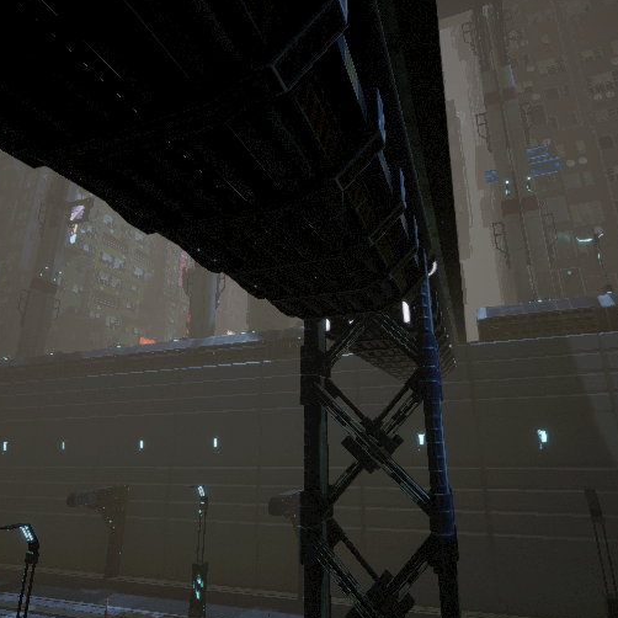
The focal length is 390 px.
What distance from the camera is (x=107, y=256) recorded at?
61292 mm

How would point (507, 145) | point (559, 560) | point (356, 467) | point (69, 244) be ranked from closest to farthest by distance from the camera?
point (356, 467) → point (559, 560) → point (507, 145) → point (69, 244)

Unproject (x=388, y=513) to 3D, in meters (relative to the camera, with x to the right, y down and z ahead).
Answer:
(4.00, 10.16, 19.23)

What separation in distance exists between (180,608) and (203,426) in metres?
8.95

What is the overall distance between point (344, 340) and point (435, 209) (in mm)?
3633

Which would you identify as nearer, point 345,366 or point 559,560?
point 559,560

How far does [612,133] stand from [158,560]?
44781 millimetres

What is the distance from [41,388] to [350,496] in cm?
2449

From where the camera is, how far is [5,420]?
3158 centimetres

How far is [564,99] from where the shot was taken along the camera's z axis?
32.6 meters

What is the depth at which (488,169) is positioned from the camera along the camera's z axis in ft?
165

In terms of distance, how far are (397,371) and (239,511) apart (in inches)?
496

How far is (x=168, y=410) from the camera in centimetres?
2594

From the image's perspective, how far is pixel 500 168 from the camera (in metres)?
26.2

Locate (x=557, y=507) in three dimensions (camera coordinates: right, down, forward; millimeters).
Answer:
(11017, 8822, 16576)

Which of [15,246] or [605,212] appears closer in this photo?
[605,212]

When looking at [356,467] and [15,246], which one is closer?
[356,467]

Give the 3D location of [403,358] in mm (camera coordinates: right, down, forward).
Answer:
(3450, 1817, 13987)

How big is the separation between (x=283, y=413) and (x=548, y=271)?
59.9ft

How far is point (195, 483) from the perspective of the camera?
2405 centimetres

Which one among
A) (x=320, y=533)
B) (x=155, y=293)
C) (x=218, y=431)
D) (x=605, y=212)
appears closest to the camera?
(x=320, y=533)

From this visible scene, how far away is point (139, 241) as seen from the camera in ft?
221

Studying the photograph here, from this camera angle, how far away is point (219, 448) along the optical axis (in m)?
24.0
